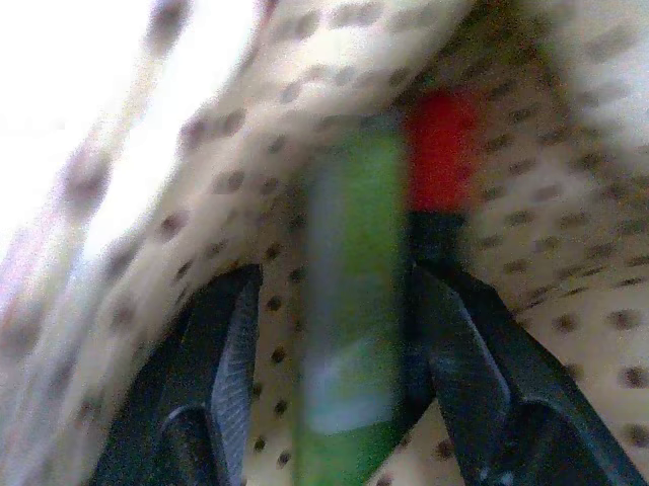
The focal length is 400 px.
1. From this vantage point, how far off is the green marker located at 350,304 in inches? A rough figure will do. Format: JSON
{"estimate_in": 4}
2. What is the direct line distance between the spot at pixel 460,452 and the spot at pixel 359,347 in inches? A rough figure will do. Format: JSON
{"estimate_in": 1}
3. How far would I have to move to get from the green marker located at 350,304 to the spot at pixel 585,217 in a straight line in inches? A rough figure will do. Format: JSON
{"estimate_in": 2}
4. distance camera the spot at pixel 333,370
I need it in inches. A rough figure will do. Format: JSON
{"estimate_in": 4}
